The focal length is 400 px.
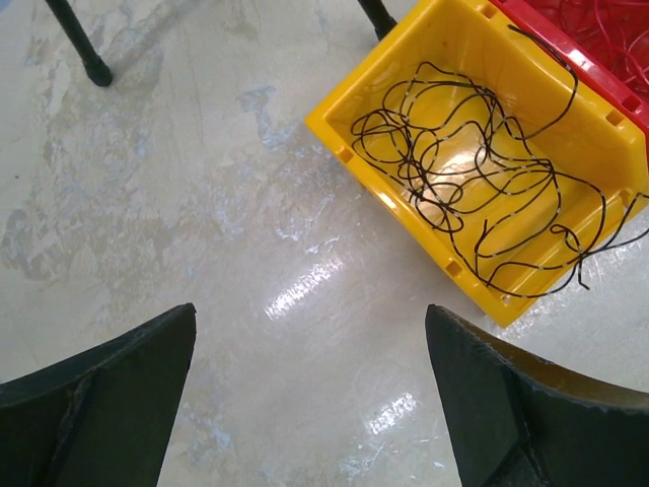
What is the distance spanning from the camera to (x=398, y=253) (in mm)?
301

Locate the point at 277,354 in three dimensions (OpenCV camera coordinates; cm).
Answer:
(-4.3, 8.7, 31.7)

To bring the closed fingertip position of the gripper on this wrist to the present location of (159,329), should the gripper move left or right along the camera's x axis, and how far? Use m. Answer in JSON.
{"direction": "left", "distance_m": 0.042}

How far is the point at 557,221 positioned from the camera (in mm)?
268

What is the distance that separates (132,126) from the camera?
0.347 m

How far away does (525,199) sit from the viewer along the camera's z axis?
280mm

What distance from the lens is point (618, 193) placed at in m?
0.232

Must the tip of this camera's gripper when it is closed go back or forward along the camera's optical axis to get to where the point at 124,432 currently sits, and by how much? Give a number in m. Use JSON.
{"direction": "back", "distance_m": 0.053}

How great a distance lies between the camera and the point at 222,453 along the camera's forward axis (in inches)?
12.77

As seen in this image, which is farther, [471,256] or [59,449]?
[471,256]

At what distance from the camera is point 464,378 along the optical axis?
107mm

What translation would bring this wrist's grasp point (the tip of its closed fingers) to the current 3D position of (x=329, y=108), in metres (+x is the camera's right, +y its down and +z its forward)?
(0.007, -0.106, 0.084)

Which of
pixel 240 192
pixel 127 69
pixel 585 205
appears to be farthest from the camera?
pixel 127 69

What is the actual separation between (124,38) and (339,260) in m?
0.278

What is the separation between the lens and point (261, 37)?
325 mm

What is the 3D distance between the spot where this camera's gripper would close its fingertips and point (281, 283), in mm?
173

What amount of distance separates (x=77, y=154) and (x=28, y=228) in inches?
3.35

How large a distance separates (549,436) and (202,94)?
0.345m

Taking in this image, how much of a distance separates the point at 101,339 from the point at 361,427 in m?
0.239

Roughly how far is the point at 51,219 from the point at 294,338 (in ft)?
0.832

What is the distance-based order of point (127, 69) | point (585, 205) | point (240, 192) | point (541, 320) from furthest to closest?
point (127, 69)
point (240, 192)
point (541, 320)
point (585, 205)

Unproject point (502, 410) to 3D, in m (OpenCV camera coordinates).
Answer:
(0.037, 0.035, 0.085)

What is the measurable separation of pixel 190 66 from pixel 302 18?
0.104 meters

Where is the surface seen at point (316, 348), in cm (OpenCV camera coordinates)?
(-1.1, 8.0, 31.1)

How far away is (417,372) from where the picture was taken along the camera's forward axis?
11.66 inches

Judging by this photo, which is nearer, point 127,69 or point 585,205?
point 585,205
